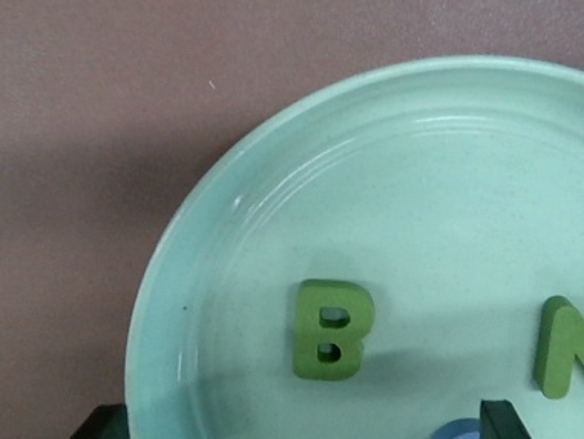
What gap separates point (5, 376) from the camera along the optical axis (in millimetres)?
214

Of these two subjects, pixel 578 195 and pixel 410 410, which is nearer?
pixel 578 195

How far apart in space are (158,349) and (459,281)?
0.094m

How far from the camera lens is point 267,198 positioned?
7.13 inches

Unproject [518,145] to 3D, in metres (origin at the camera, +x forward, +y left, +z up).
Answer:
(0.173, -0.068, 0.022)

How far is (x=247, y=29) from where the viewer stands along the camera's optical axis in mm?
180

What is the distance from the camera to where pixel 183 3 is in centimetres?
18.1

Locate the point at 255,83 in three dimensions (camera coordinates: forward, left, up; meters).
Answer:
(0.184, 0.011, 0.042)

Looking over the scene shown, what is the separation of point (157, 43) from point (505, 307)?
13.7cm

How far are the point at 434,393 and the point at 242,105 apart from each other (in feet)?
0.369

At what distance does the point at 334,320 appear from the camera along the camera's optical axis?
190mm

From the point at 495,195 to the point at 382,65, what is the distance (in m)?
0.053

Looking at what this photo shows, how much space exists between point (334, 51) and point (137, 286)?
0.327ft

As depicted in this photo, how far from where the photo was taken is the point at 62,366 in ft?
0.692

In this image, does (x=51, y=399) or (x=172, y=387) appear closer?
(x=172, y=387)

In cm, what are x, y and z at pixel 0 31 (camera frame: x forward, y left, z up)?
(18.8, 9.0, 5.8)

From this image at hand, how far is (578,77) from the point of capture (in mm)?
147

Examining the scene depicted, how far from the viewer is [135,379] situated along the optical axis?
0.582ft

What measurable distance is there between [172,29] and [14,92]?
0.054 meters

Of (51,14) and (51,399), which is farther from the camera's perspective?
(51,399)

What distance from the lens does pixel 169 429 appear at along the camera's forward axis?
18.7 centimetres
